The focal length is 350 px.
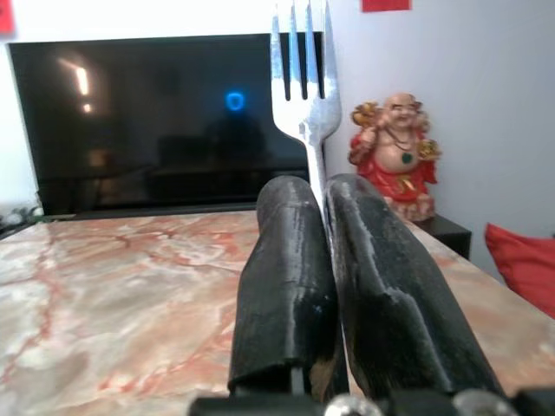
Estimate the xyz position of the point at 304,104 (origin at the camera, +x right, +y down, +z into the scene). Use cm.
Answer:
(0.9, -3.2, 11.4)

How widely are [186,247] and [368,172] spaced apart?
0.859 m

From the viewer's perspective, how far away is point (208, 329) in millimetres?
396

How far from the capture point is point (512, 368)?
1.041ft

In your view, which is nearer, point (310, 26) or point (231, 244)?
point (310, 26)

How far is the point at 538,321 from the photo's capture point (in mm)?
389

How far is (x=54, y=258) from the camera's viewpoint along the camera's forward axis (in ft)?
2.110

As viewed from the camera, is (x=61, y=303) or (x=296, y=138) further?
(x=61, y=303)

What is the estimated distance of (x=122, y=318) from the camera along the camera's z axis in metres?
0.427

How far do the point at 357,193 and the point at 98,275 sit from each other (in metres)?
0.578

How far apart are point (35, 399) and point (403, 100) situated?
129.3 cm

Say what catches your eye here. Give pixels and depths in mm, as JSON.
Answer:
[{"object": "fork", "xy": [305, 114], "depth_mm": 113}]

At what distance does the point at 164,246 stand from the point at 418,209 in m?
0.964

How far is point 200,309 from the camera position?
0.439 m

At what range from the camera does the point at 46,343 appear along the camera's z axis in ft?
1.257

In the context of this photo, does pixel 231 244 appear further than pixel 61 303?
Yes

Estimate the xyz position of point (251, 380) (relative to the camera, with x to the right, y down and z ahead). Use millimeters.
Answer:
(-5, 32, 61)

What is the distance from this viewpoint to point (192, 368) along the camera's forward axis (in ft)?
1.086
